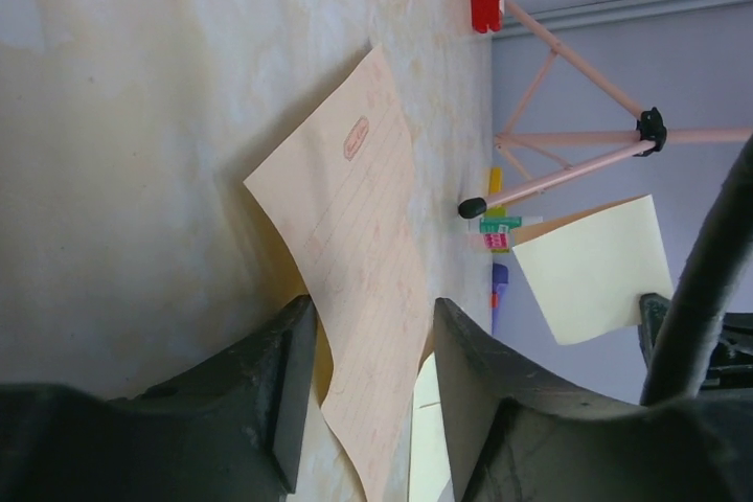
Q1. Determine the physical width of the pale yellow envelope at column 590, row 255.
A1. 0.106 meters

Q2. What is the depth value of the tan lined page at column 332, row 185?
A2. 0.169 meters

Q3. Looking at this photo, what's the depth of the pale yellow envelope at column 590, row 255?
A3. 0.364 meters

